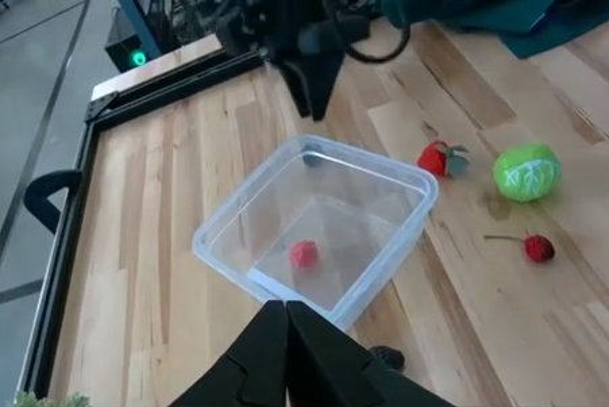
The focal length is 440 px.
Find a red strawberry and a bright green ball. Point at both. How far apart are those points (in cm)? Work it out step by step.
Red strawberry: at (442, 161), depth ~ 42.2 cm
Bright green ball: at (525, 164), depth ~ 35.7 cm
Gap in the image plane ~ 4.4 cm
Depth gap = 42.2 - 35.7 = 6.5 cm
Total distance = sqrt(gap in the image plane**2 + depth gap**2) = sqrt(4.4**2 + 6.5**2) = 7.8 cm
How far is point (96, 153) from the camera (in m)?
0.701
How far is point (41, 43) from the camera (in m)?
3.979
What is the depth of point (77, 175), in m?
0.636
